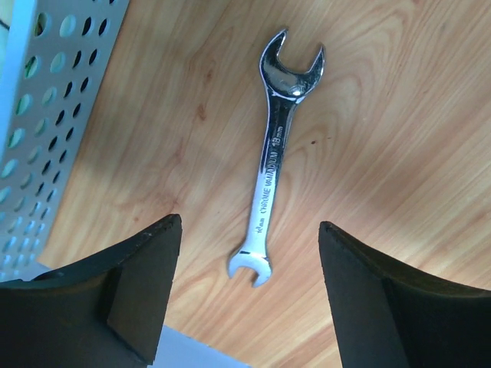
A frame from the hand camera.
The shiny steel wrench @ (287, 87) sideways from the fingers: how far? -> Right: 0.8 inches.
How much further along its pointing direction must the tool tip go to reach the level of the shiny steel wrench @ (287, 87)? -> Around 2.7 inches.
